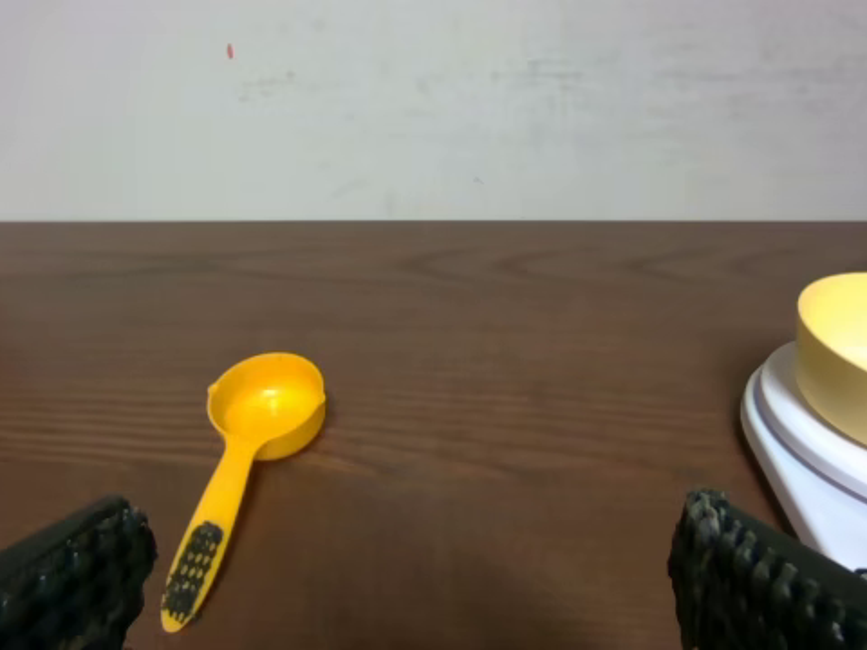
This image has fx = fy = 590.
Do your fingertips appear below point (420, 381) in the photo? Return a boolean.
true

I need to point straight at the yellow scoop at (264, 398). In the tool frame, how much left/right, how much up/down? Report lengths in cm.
9.0 to the left and 12.0 down

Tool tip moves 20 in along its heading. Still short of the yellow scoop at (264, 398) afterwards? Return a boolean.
false

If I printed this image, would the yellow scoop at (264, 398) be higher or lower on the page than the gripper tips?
higher

